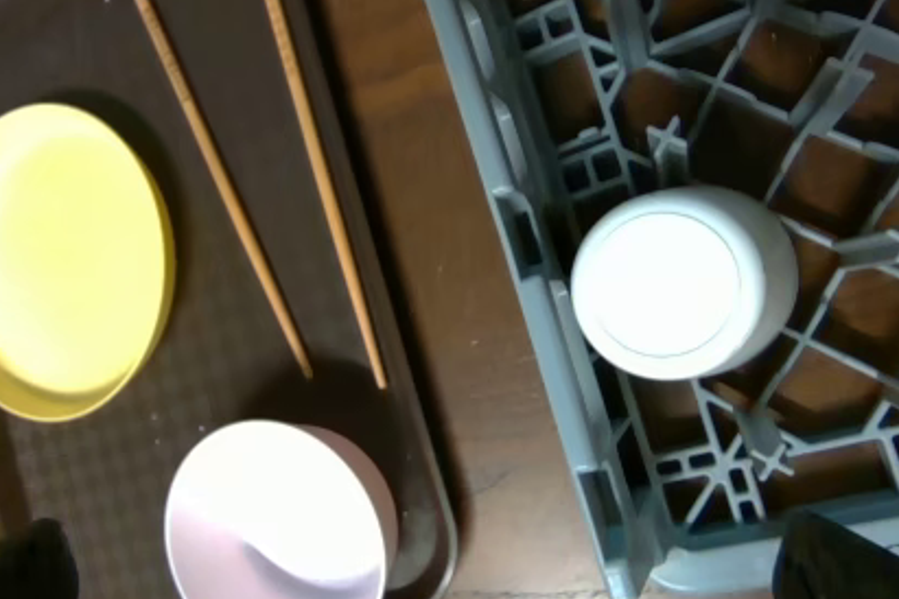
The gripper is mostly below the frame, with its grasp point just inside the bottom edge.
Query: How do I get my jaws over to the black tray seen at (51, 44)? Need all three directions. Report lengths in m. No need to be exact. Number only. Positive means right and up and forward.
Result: -0.22, 0.04, 0.38
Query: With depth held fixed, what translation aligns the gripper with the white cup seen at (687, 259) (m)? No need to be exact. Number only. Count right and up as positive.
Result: 0.08, 0.00
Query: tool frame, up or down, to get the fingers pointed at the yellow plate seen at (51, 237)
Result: down
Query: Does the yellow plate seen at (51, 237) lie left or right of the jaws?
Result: left
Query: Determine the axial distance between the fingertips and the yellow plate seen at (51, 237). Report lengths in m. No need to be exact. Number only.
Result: 0.34
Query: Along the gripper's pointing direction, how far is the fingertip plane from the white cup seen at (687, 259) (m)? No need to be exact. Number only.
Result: 0.13
